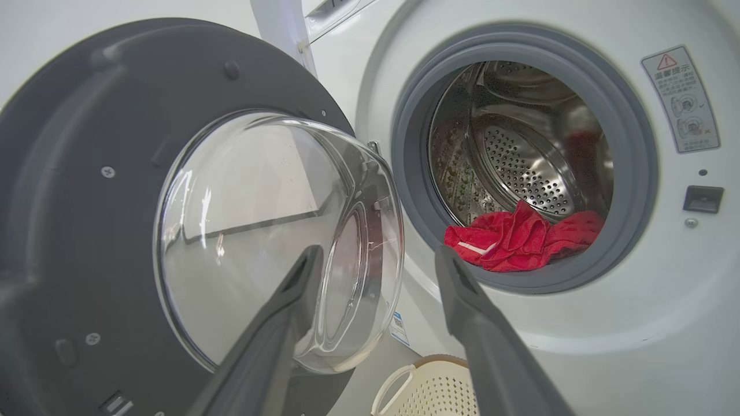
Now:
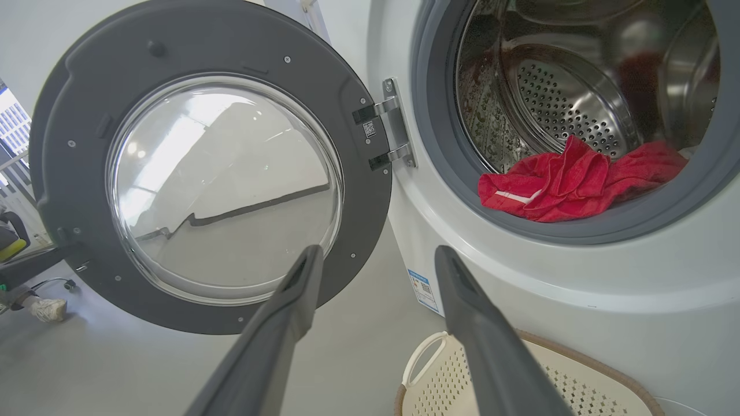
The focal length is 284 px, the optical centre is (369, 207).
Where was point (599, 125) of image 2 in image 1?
[551, 185]
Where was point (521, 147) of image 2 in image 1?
[487, 198]
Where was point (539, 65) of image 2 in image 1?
[502, 131]
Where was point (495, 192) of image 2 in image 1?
[458, 242]
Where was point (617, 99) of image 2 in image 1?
[565, 166]
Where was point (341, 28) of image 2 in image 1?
[335, 94]
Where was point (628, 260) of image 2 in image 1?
[560, 309]
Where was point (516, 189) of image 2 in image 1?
[476, 241]
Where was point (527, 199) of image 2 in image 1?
[483, 250]
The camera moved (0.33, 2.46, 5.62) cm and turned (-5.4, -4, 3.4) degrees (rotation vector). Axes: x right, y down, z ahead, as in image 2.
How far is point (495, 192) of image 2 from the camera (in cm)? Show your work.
Same point in image 1: (458, 242)
Lens distortion: small
Corrected for the turn = (458, 242) rotated by (5.4, 4, -3.4) degrees = (481, 210)
Shift in y = 210 - 192 = 18 px
Pixels from centre = 210 - 207 = 3 px
Depth = (focal length × move down - pixels from centre × move ahead) / shift = (284 × 2.46 - 3 × 5.62) / 18 = (698.64 - 16.86) / 18 = 681.78 / 18 = 37.9 cm
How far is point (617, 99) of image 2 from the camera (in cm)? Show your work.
Same point in image 1: (565, 166)
Lens distortion: too large to triangulate
Estimated depth ≈ 46.3 cm
